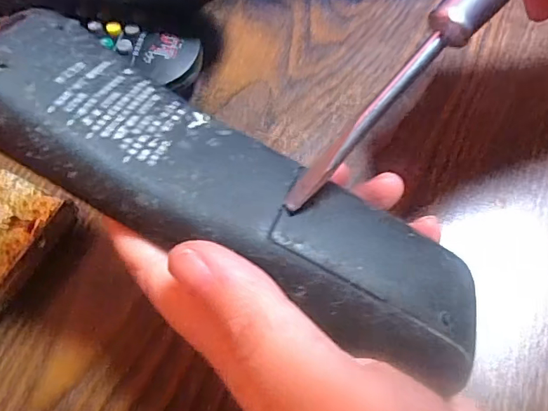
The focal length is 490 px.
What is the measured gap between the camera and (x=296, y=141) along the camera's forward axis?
0.211 meters

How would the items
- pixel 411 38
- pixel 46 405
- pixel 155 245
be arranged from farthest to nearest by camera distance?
1. pixel 411 38
2. pixel 46 405
3. pixel 155 245

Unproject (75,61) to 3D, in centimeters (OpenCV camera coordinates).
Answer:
(-5.2, -3.8, 12.6)

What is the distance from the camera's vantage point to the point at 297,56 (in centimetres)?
23.4

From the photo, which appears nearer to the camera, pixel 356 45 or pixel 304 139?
pixel 304 139

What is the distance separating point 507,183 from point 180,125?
0.142 m

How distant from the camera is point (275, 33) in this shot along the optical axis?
24.1cm

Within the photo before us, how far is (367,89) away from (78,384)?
16.9 centimetres

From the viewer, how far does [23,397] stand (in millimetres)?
169

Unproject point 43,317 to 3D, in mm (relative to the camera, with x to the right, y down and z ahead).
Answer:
(-84, 41, 181)

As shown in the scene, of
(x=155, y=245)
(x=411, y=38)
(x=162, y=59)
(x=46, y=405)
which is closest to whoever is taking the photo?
(x=155, y=245)

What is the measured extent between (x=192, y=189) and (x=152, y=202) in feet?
0.033

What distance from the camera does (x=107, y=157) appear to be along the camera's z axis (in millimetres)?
119

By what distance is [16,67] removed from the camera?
11.6 cm

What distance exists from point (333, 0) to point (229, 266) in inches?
7.59

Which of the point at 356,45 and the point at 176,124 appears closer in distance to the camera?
the point at 176,124

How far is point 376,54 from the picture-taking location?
9.16 inches

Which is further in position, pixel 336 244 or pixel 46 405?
pixel 46 405

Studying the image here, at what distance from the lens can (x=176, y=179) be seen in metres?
0.122

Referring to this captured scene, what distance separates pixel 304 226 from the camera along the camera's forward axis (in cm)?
12.6

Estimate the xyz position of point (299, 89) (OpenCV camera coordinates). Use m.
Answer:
(0.012, -0.055, 0.225)

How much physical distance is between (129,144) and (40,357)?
0.321 feet

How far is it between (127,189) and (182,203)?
13 millimetres
